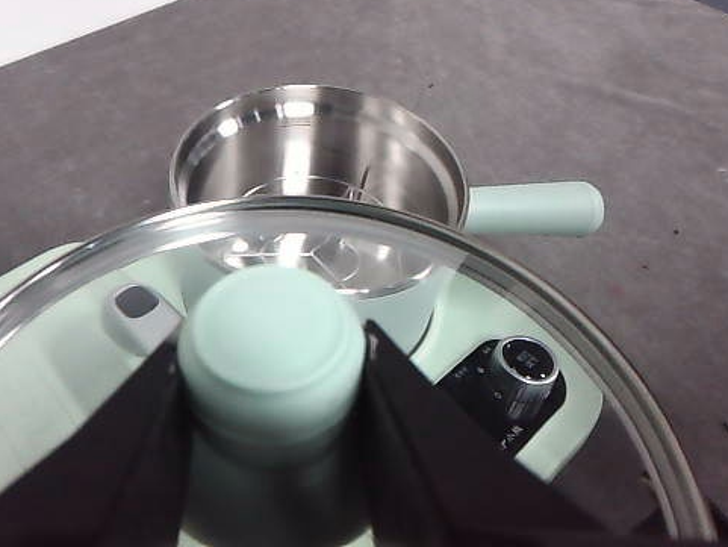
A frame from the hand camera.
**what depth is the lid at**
14.2 in

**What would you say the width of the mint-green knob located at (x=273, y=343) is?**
1.1 in

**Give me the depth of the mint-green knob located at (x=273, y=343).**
4.2 in

